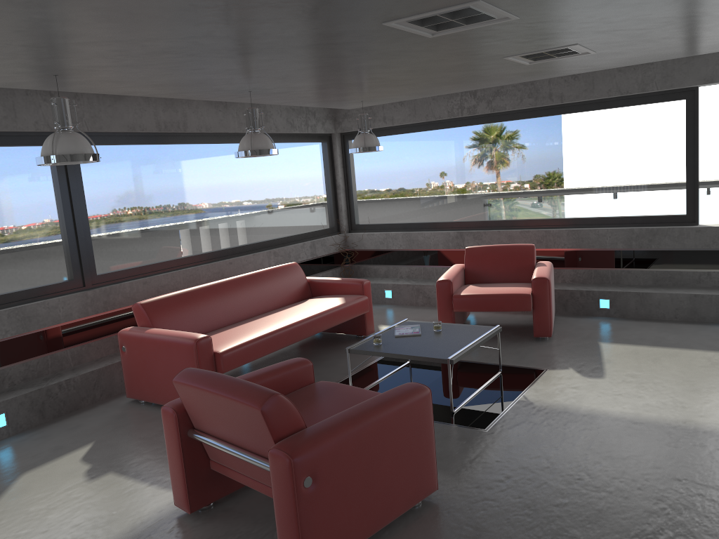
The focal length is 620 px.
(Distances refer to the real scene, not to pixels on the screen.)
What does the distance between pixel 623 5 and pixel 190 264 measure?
5.14 meters

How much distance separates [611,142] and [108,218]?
5.65 m

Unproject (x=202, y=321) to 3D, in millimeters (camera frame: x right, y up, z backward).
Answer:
(-1500, -493, -5950)

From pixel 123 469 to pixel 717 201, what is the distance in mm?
8358

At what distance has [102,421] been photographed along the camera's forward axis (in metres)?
5.18

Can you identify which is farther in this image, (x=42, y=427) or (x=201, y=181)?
(x=201, y=181)

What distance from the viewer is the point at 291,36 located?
3.47 m

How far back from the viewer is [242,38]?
3.44 m

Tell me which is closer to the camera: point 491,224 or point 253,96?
point 253,96

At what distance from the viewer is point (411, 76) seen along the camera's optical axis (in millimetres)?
5413

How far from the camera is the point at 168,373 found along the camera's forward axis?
5.17 meters

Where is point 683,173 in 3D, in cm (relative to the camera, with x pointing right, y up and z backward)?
(361, 107, -693)

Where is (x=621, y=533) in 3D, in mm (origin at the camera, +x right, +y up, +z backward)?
(1287, -1301, -3063)

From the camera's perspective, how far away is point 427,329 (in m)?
5.58

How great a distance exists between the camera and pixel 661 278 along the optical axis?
707 centimetres

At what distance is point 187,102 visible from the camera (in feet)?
22.6

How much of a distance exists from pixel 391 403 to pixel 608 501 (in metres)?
1.30

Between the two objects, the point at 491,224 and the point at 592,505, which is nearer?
the point at 592,505

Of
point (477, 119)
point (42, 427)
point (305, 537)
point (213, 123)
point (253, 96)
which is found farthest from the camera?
point (477, 119)

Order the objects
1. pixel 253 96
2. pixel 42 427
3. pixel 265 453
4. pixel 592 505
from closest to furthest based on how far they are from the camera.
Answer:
pixel 265 453 → pixel 592 505 → pixel 42 427 → pixel 253 96

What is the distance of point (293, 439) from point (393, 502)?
74cm

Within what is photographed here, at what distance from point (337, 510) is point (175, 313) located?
330 centimetres

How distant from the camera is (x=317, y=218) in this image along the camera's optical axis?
9.08 metres
